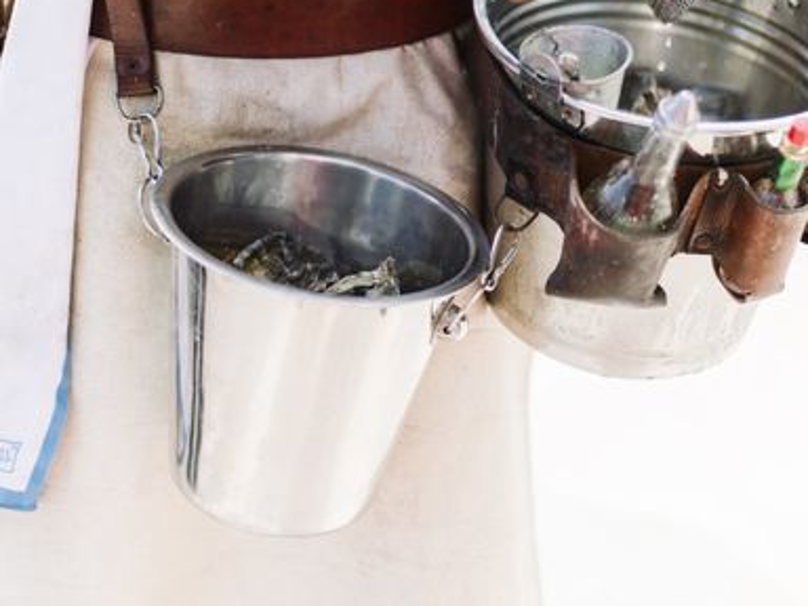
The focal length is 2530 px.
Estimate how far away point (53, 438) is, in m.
1.927
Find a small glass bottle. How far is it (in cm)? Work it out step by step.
Pixel: (647, 173)
Edges: (615, 228), (693, 93)
Apparent size = √((693 − 615)² + (228 − 93)²) = 156 px
Actual size ≈ 10.5 cm
Depth = focal length × actual size / apparent size = 2530 × 10.5 / 156 = 170.3 cm
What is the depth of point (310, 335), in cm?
176.9
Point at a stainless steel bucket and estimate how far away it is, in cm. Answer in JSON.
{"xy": [745, 118], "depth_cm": 202.4}
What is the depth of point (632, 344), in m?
1.894
